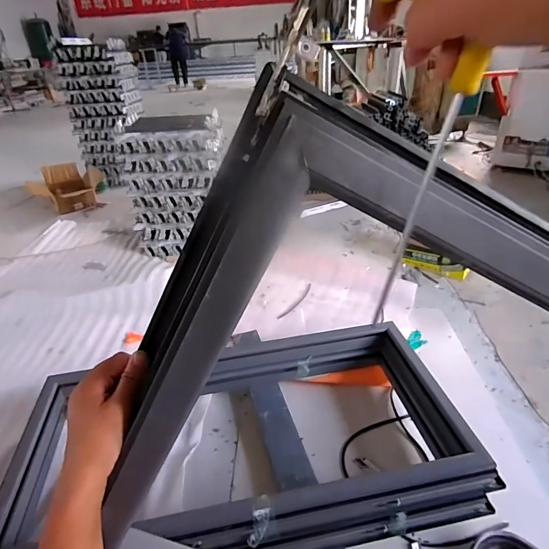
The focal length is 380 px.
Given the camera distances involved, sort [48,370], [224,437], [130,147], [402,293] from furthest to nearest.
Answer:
[130,147] > [402,293] > [48,370] > [224,437]

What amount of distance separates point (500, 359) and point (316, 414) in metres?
0.763

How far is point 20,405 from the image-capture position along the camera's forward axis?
1.392m

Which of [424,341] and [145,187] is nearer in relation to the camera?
[424,341]

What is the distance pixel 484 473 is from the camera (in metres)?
0.869

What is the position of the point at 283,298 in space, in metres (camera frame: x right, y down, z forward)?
(0.037, 0.113, 1.734)

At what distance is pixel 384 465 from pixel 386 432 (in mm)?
110

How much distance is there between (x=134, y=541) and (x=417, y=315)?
1480mm

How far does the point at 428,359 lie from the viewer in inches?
57.42

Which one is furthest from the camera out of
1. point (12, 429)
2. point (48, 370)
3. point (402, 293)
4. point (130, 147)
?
point (130, 147)

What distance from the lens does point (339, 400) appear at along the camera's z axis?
125.8 cm

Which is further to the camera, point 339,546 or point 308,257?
point 308,257

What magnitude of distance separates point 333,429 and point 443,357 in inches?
22.76

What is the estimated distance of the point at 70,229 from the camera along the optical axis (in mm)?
2566

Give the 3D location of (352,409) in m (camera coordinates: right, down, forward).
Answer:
(0.255, 0.445, 1.234)

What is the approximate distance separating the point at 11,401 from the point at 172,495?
2.810 ft

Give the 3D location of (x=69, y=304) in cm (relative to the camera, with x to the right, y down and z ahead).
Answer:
(-96.8, 14.6, 175.0)

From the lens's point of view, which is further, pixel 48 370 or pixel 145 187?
pixel 145 187

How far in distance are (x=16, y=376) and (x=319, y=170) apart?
1.676m

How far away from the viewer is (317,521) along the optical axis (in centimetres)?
80.8

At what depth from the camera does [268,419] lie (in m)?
1.114

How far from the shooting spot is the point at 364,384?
1315 millimetres

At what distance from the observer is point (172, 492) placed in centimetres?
96.2
